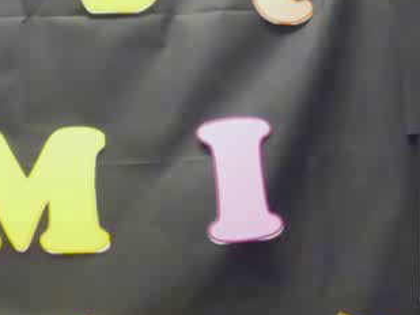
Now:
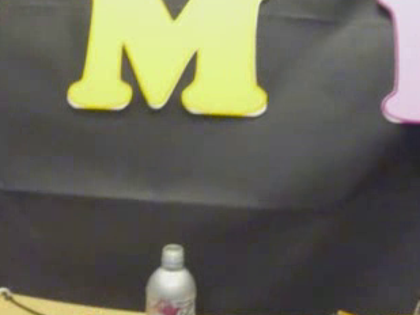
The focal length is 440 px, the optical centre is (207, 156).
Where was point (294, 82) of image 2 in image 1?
[132, 220]
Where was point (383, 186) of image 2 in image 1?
[221, 295]
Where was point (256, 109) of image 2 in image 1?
[102, 246]
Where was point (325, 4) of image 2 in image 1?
[153, 148]
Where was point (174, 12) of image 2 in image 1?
[27, 170]
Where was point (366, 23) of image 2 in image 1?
[190, 160]
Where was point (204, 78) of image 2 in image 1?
[56, 224]
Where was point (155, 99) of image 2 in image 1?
[20, 244]
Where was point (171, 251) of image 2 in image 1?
out of view
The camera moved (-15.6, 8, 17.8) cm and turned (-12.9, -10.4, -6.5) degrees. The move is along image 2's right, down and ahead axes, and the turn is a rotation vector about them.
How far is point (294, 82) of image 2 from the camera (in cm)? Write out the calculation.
Same point in image 1: (132, 220)
Lens distortion: too large to triangulate
Estimated depth ≈ 77.1 cm
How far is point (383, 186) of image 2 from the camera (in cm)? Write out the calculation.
Same point in image 1: (221, 295)
Lens distortion: too large to triangulate
Estimated depth ≈ 78.2 cm
